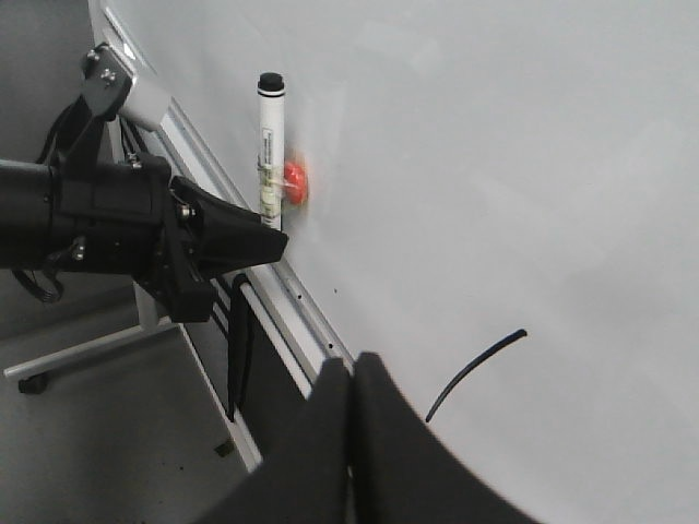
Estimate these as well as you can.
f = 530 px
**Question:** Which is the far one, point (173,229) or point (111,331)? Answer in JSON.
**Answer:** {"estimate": "point (111,331)"}

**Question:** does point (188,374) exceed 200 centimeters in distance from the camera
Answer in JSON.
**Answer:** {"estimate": false}

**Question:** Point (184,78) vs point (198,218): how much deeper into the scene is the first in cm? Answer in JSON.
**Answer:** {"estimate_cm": 17.1}

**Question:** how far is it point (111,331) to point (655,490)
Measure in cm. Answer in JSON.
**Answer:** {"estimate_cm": 127.6}

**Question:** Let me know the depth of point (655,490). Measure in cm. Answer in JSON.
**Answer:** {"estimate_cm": 18.7}

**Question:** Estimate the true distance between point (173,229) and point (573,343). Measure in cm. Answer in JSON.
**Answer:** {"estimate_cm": 20.2}

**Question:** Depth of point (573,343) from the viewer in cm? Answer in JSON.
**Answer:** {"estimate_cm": 19.8}

